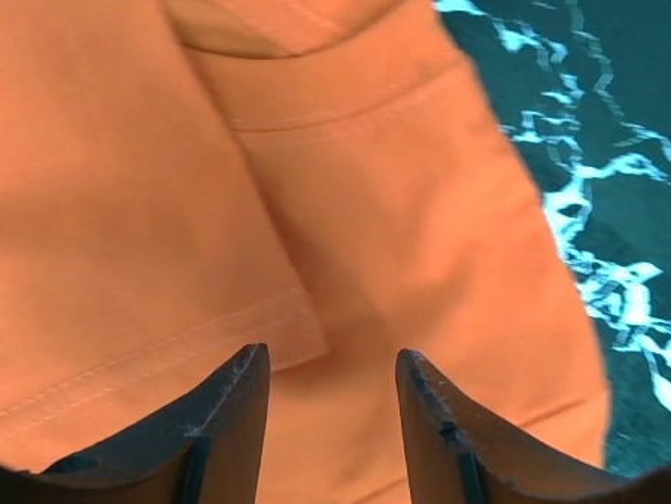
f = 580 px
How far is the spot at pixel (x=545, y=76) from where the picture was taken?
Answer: 17.2 cm.
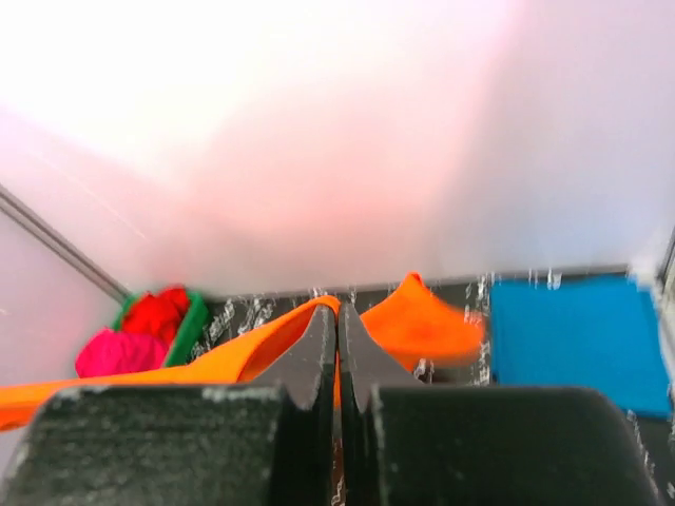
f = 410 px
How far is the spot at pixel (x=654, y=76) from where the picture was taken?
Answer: 47.6 cm.
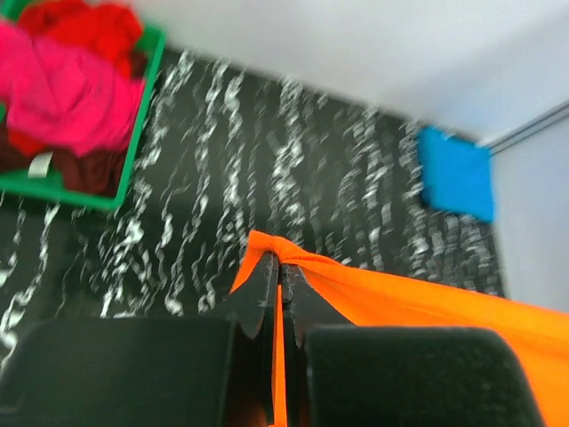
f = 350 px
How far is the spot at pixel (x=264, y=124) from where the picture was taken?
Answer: 74.6 cm.
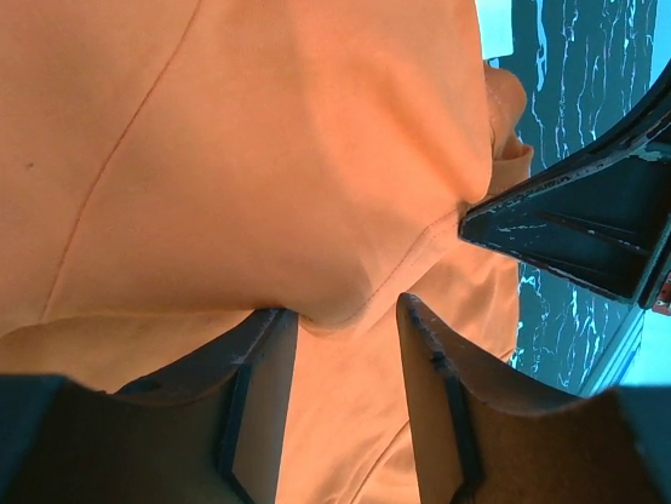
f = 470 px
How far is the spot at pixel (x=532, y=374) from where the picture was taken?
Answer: 37.2 cm.
